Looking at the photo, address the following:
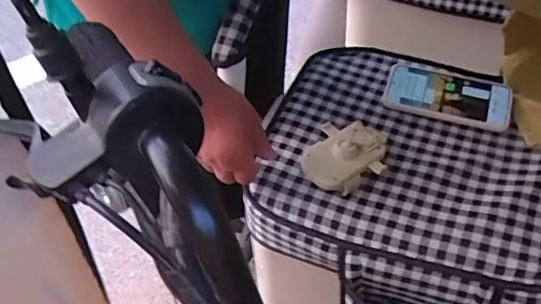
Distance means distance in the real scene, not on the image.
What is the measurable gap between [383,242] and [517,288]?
142 mm

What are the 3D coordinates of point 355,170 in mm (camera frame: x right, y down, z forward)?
(98, 21, 636)

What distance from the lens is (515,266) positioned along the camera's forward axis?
0.577 metres

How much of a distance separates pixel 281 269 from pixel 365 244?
0.303 m

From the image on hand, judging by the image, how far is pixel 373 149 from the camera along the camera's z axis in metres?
0.649

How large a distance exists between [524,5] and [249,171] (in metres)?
0.378

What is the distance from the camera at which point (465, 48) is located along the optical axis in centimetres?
98.9

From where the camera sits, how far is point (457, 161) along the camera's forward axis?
675mm

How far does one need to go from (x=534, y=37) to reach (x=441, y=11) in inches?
10.96

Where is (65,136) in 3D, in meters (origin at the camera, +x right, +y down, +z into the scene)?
(-0.120, -0.009, 0.323)

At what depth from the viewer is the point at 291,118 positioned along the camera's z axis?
2.362 ft

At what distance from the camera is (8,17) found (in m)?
1.767

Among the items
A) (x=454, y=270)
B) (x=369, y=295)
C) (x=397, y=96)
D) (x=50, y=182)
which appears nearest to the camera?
(x=50, y=182)

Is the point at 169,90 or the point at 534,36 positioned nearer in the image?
the point at 169,90

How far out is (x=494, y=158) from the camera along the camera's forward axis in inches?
26.70

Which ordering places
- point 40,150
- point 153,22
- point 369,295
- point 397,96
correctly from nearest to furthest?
point 40,150, point 153,22, point 369,295, point 397,96

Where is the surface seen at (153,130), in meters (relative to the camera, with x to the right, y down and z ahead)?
(-0.063, -0.012, 0.299)

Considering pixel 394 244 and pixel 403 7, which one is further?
pixel 403 7

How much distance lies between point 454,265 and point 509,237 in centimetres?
7.0

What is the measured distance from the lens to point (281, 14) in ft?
2.407

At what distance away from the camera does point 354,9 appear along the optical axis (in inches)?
39.99

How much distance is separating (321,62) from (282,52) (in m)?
0.076

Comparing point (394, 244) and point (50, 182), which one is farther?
point (394, 244)
